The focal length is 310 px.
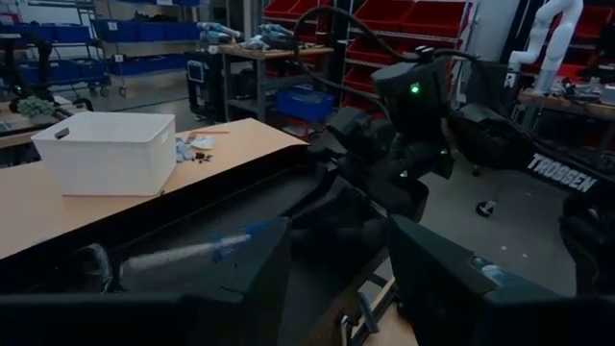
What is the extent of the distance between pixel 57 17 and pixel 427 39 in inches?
188.51

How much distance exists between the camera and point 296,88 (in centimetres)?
370.0

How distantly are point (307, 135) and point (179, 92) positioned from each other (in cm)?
262.3

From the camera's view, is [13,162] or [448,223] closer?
[13,162]

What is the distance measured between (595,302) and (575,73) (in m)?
3.289

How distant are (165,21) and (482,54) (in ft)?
15.346

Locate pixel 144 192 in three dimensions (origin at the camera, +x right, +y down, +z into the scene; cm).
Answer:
(-57.4, 5.9, 107.7)

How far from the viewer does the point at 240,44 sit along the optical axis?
3431 millimetres

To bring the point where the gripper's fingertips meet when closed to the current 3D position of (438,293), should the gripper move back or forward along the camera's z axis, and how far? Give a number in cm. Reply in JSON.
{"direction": "back", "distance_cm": 3.8}

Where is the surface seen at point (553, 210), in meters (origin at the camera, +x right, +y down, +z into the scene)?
(2.100, 0.302, 2.649)

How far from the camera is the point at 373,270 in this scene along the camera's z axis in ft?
0.968

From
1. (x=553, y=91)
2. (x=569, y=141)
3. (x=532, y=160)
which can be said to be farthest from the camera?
(x=569, y=141)

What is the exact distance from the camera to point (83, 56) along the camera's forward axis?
4497 mm

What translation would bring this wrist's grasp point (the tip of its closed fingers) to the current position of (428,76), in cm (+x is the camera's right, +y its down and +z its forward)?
(11.4, -12.3, 21.4)

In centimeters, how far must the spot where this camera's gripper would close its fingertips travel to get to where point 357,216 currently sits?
21.8

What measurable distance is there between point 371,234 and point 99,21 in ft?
18.607

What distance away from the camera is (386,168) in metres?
0.329

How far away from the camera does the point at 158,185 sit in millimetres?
1097

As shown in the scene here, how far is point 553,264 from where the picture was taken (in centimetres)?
203.7

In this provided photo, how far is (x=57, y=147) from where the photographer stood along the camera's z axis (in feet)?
3.226

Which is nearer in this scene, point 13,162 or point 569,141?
point 13,162

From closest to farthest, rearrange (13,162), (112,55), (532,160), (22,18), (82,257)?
1. (82,257)
2. (532,160)
3. (13,162)
4. (22,18)
5. (112,55)

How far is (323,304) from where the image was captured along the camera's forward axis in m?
0.258

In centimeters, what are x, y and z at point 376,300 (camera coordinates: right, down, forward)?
(16.2, 30.2, 75.1)

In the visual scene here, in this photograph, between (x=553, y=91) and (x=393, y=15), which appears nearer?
(x=553, y=91)

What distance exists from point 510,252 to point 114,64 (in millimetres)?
5565

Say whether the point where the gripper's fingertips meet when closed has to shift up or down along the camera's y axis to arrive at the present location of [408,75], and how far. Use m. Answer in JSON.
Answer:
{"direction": "up", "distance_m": 0.122}
